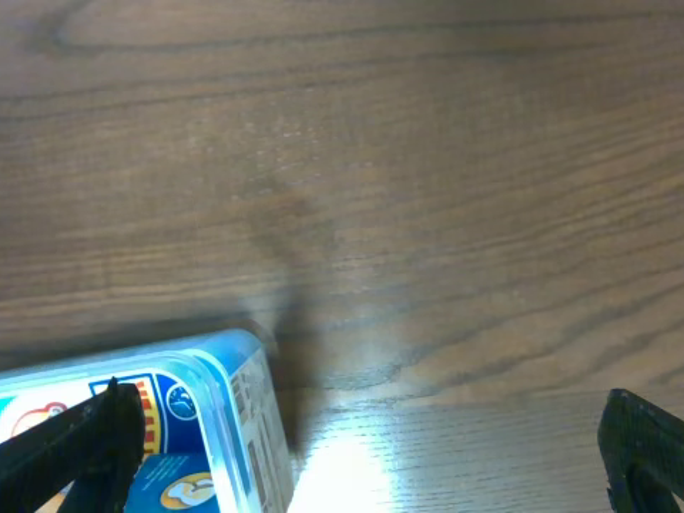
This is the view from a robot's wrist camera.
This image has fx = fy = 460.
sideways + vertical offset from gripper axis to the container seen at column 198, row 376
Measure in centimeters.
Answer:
You'd move 7.0 cm left and 5.1 cm down.
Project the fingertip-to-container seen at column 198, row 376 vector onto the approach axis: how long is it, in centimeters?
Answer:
It's 7.6 cm.
